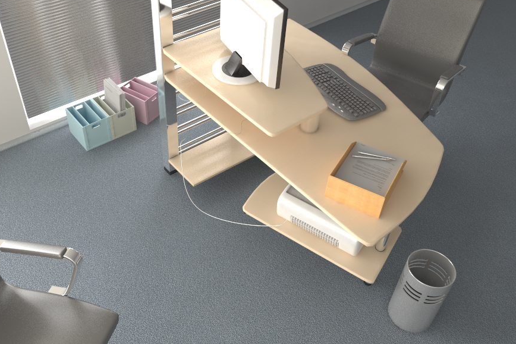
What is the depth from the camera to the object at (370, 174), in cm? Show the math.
Opposite edges: (335, 165), (393, 190)
Real size across the line of sight ~ 25.2 cm
Size in the image = sqrt((393 - 335)**2 + (190 - 165)**2) = 63 px
Focal length ~ 530 px
Depth = focal length * real size / size in the image = 530 * 25.2 / 63 = 212.0 cm
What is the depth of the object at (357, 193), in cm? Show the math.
Opposite edges: (324, 192), (392, 192)
Real size across the line of sight ~ 27.4 cm
Size in the image = 392 - 324 = 68 px
Depth = focal length * real size / size in the image = 530 * 27.4 / 68 = 213.6 cm
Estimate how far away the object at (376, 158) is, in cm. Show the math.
Opposite edges: (353, 155), (395, 160)
Real size across the line of sight ~ 17.4 cm
Size in the image = sqrt((395 - 353)**2 + (160 - 155)**2) = 42 px
Depth = focal length * real size / size in the image = 530 * 17.4 / 42 = 219.6 cm
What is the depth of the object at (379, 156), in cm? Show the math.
Opposite edges: (358, 152), (396, 160)
Real size across the line of sight ~ 16.0 cm
Size in the image = sqrt((396 - 358)**2 + (160 - 152)**2) = 39 px
Depth = focal length * real size / size in the image = 530 * 16.0 / 39 = 217.4 cm
